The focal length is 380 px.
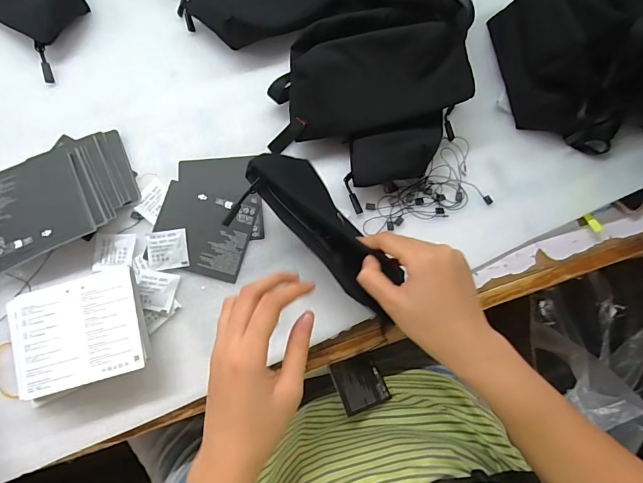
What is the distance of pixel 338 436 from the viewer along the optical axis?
1.144 feet

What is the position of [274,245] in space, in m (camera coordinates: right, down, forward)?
(-0.050, 0.004, 0.413)

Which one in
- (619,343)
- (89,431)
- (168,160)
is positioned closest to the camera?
(89,431)

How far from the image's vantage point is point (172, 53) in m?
0.47

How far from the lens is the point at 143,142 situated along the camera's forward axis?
1.445 ft

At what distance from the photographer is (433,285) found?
29.0 centimetres

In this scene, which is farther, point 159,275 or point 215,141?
point 215,141

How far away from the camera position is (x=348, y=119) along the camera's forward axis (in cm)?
41.6

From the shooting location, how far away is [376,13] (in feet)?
1.39

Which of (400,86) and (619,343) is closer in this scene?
(400,86)

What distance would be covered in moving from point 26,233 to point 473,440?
1.557 feet

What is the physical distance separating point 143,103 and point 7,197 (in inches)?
6.80

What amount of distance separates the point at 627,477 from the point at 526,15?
45.2 cm

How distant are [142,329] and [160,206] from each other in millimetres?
135

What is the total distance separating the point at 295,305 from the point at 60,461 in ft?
0.85

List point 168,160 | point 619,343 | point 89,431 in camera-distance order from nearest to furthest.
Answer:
point 89,431
point 168,160
point 619,343

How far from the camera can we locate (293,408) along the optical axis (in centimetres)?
27.6

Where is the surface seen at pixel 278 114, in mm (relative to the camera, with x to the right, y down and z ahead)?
(-51, -149, 451)

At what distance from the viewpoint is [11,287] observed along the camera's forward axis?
393mm

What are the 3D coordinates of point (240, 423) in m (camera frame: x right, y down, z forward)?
(-0.053, 0.120, 0.254)

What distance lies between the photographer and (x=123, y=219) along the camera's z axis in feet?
1.35

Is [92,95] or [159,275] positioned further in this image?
[92,95]

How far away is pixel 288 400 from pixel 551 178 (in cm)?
37.9
